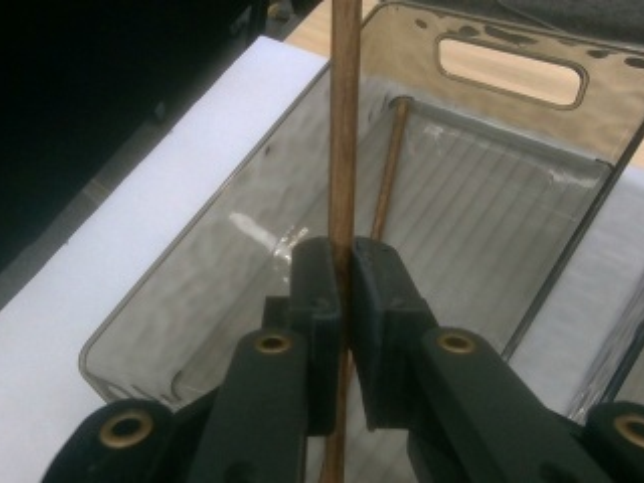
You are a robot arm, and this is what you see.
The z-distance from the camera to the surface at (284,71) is 368 millimetres.
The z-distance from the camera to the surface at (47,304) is 315 millimetres.
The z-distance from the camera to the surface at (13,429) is 274 millimetres.
